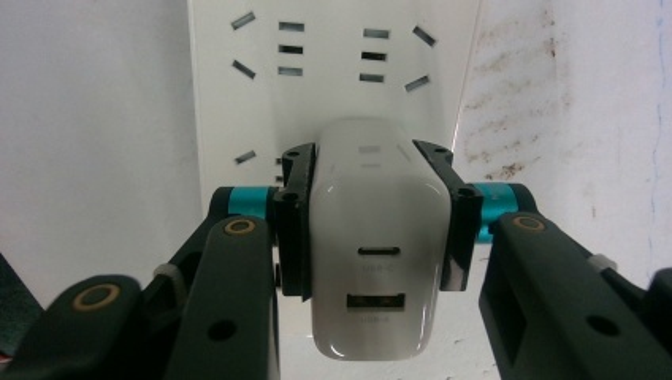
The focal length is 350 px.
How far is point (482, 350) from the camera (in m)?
0.183
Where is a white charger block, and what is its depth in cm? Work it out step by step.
Position in the image: (379, 193)
Endpoints: (311, 239), (446, 239)
Size in pixels = 446 − 311 = 135 px
Actual size ≈ 3.2 cm
Depth = focal length × actual size ÷ size in pixels = 350 × 3.2 ÷ 135 = 8.3 cm
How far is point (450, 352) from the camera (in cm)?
18.4
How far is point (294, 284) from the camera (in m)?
0.088
